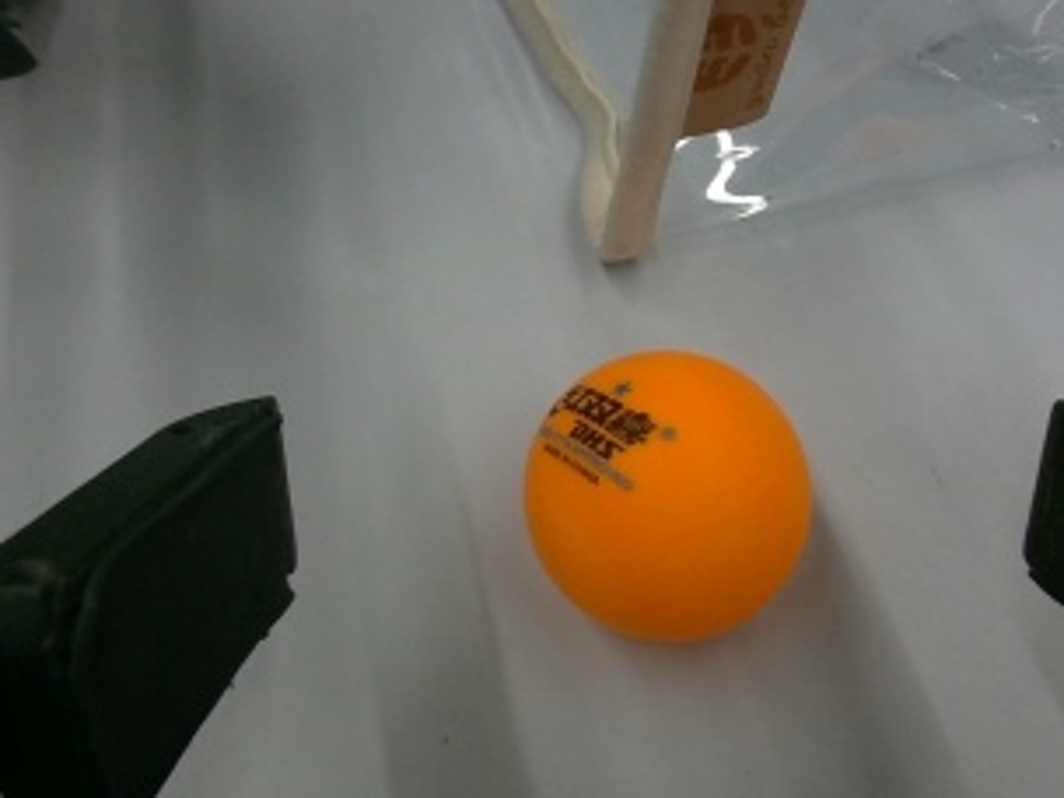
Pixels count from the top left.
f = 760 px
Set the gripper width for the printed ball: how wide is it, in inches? 1.4
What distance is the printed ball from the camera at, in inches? 3.5
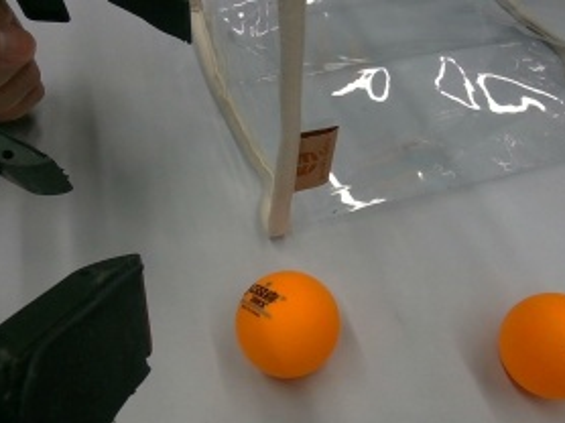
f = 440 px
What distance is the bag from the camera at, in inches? 5.7
